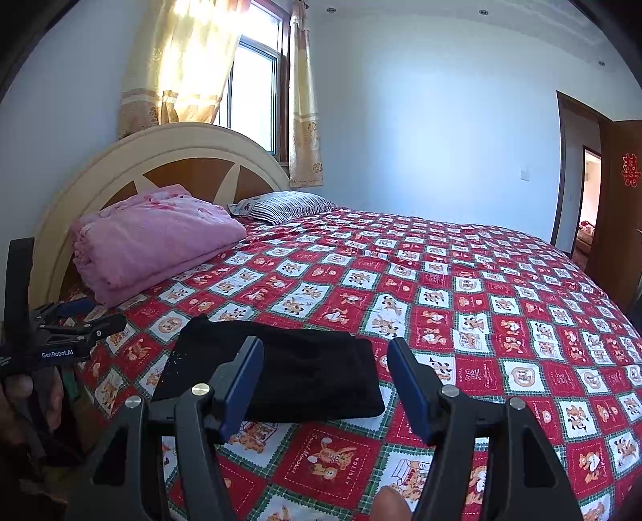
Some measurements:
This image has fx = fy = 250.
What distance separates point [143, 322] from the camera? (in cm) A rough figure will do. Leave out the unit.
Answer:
42
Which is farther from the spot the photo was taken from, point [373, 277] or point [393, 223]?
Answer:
point [393, 223]
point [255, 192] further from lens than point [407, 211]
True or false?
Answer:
False
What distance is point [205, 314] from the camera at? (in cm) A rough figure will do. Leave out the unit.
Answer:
46
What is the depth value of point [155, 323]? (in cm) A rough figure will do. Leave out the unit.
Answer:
42
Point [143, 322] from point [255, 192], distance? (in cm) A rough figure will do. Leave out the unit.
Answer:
124
